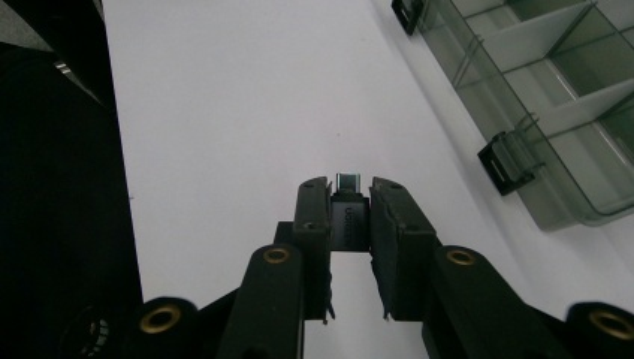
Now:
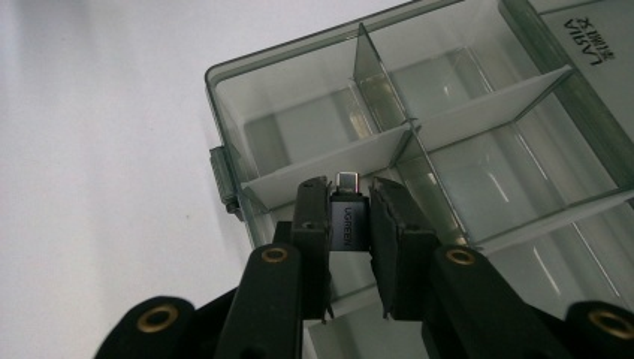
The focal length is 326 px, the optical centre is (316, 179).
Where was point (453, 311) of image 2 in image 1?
on the gripper
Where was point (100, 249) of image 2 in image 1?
[303, 61]
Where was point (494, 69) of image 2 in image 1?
out of view
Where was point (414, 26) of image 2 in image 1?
out of view
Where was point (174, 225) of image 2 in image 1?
[353, 45]
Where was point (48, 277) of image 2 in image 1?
[269, 77]
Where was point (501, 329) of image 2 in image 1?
on the gripper
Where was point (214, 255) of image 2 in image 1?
[385, 60]
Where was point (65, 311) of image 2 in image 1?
[284, 95]
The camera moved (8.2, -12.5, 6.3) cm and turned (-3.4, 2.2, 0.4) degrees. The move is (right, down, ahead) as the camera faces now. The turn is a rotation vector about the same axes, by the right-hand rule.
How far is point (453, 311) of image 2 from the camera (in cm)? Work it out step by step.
Match in image 1: it moves with the camera, so can't triangulate
Depth ≈ 5.9 cm
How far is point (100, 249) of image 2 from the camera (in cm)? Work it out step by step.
Match in image 1: (303, 61)
Lens distortion: small
With the camera's turn undone = (303, 61) rotated by (3.4, -2.2, -0.4) degrees = (289, 38)
Shift in y = 38 − 249 = -211 px
Pixels from centre = 38 − 179 = -141 px
Depth = (focal length × move down − pixels from centre × move ahead) ÷ shift = (326 × (-12.5) − (-141) × 6.3) ÷ (-211) = (-4075 − (-888.3)) ÷ (-211) = -3186.7 ÷ (-211) = 15.1 cm
